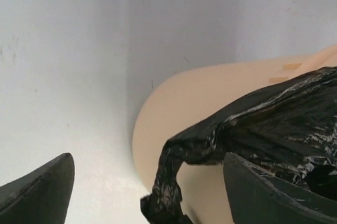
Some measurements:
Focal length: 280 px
Input: Hey, is the bag at (328,108) within 0.2 m of your fingertips right now?
Output: yes
